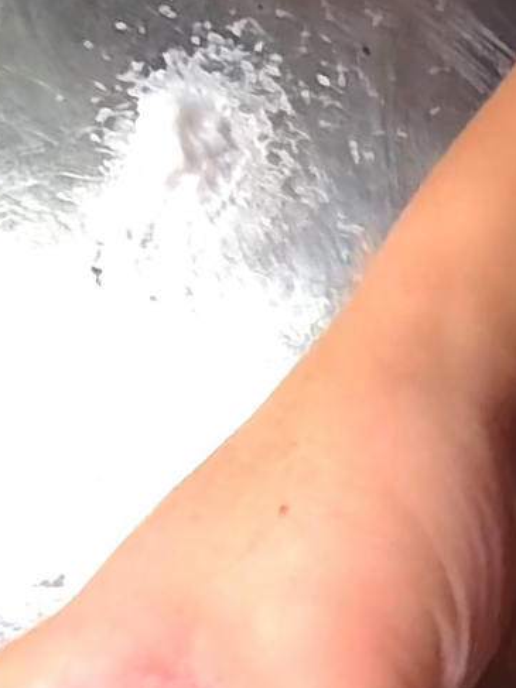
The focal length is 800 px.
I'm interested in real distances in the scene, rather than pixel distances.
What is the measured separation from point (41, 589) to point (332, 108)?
152 mm

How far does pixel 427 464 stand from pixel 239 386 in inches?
4.54

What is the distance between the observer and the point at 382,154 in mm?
225

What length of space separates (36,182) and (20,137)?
0.017m

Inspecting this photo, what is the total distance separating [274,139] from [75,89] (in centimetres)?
6.4

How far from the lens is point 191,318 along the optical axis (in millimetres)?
223

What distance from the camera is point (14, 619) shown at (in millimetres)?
209

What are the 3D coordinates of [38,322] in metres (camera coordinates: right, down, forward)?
(-0.060, -0.006, 0.231)

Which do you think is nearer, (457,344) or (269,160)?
(457,344)

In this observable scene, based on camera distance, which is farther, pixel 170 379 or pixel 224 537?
pixel 170 379

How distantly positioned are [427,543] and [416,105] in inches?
6.40

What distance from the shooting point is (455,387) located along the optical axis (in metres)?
0.115

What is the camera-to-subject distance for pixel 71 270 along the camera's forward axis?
0.758 feet

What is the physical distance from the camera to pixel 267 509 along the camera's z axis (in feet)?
0.352

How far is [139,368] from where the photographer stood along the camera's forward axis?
223 millimetres

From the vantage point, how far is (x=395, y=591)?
0.097m

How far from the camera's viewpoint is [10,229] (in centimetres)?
23.7

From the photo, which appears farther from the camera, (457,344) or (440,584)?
(457,344)

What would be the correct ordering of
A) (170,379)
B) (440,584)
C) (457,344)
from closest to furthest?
(440,584) → (457,344) → (170,379)

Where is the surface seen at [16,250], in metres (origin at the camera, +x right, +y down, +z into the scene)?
(-0.068, -0.027, 0.235)

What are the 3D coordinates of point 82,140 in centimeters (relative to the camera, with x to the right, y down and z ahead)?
(-5.1, -6.1, 24.0)

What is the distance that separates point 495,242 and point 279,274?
98mm

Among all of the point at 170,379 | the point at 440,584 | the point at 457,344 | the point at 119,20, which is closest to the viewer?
the point at 440,584
